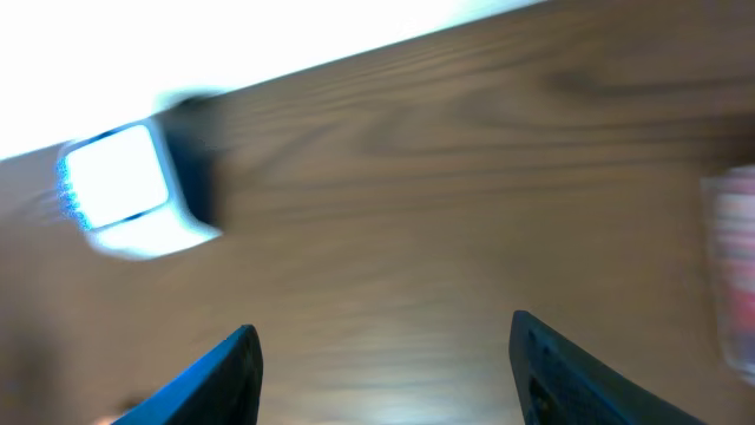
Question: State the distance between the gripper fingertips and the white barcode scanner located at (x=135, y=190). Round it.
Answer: approx. 33 cm

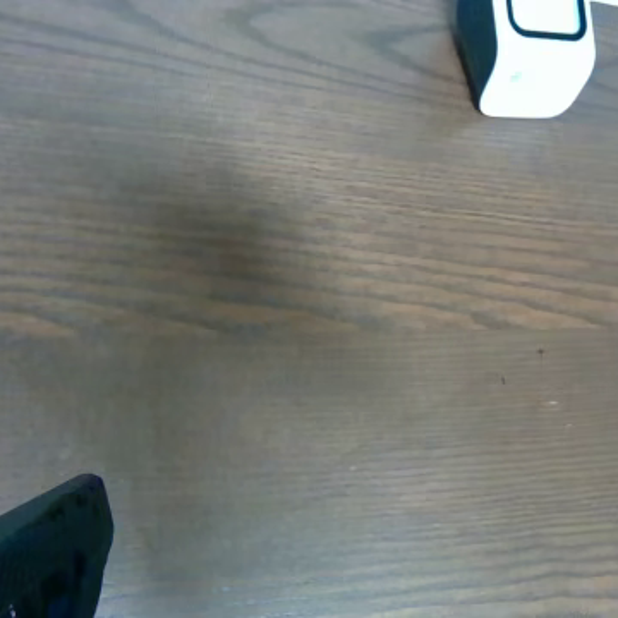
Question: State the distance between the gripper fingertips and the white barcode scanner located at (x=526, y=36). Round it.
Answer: approx. 40 cm

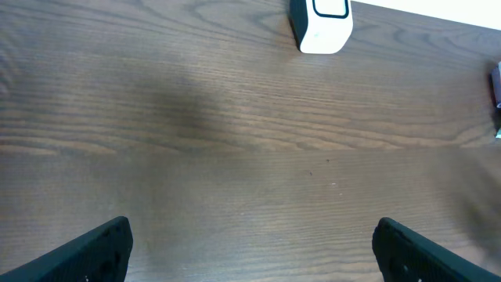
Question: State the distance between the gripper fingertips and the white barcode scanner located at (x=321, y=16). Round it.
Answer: approx. 40 cm

